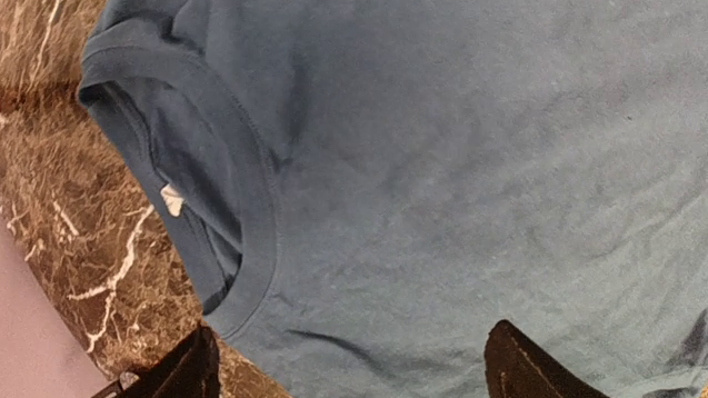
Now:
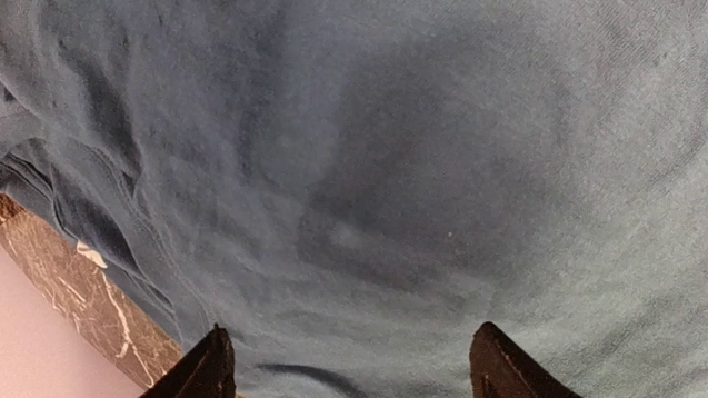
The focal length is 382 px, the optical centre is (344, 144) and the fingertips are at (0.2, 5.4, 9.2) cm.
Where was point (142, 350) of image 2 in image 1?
[124, 299]
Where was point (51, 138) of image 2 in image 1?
[193, 91]
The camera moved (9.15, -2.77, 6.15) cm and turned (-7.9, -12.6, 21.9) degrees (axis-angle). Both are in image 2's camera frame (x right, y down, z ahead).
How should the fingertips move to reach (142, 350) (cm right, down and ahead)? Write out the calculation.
Match in image 1: (124, 299)
Lens distortion: too large to triangulate
Depth by eye ≈ 23.8 cm
Right of the camera ≈ -15.7 cm
Down from the camera ≈ 16.0 cm
Offset = (right, down, depth) - fingertips = (-15.7, 16.0, 23.8) - (0.2, 5.4, 9.2) = (-15.9, 10.6, 14.6) cm
Would the fingertips close on that exact spot? no
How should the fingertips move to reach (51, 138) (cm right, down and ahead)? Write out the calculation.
Match in image 1: (193, 91)
Lens distortion: too large to triangulate
Depth by eye ≈ 14.3 cm
Right of the camera ≈ -13.8 cm
Down from the camera ≈ -0.3 cm
Offset = (right, down, depth) - fingertips = (-13.8, -0.3, 14.3) - (0.2, 5.4, 9.2) = (-14.0, -5.7, 5.1) cm
Would the fingertips close on that exact spot? no
